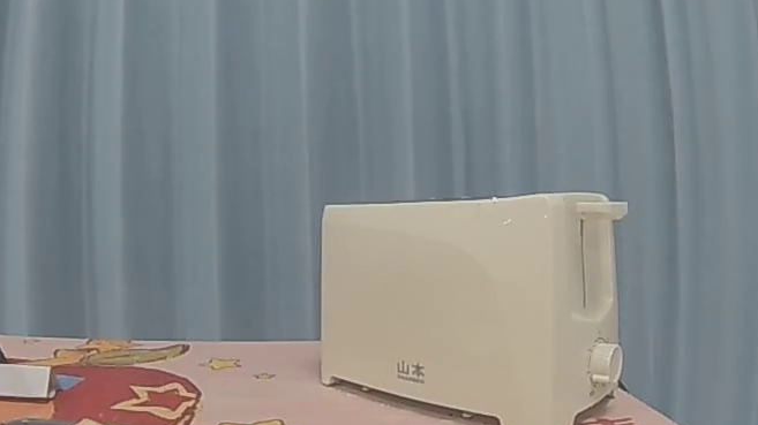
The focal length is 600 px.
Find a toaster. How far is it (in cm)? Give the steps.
Pixel: (471, 306)
Edge pixels: (474, 199), (474, 414)
Size in the image = 414 - 199 = 215 px
Physical size ≈ 15.0 cm
Depth = focal length * physical size / size in the image = 600 * 15.0 / 215 = 41.9 cm
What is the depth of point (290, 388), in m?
0.505
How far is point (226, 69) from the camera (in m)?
1.217
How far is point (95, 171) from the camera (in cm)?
124.7
